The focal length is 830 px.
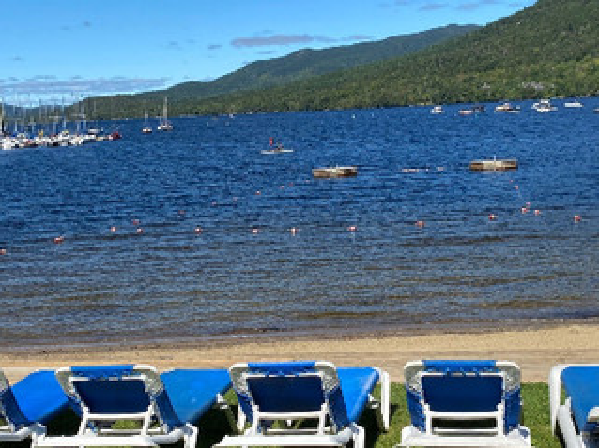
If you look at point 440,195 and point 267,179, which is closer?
point 440,195

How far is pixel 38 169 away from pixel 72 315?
66.1 meters

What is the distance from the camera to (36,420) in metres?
6.22

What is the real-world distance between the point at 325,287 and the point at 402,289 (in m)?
1.78

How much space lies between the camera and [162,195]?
45483 millimetres

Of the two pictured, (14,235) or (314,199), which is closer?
(14,235)

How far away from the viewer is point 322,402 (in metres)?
5.65

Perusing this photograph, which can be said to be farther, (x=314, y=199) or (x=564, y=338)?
(x=314, y=199)

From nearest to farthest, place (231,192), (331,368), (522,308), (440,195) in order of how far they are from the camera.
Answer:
(331,368), (522,308), (440,195), (231,192)

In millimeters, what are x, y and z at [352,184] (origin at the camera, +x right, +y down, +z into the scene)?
(2912, -2184, 45689)

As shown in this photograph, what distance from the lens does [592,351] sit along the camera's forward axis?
1013 centimetres

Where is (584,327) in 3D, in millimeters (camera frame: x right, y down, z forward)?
(4409, 1591, 12768)

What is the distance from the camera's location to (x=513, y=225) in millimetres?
26371

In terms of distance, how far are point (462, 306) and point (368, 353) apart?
523 cm

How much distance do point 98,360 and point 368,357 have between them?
14.1 feet

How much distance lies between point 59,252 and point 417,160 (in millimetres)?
40796

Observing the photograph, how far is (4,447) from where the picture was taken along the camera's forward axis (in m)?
7.01

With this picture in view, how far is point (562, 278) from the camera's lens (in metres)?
17.9

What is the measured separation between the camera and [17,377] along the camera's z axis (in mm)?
10086

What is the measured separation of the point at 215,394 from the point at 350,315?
9.08m

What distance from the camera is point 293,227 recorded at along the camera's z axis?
2884 cm

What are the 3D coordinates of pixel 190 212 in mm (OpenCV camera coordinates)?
(-4664, -501, 36005)

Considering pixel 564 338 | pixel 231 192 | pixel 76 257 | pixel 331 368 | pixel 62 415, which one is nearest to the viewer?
pixel 331 368
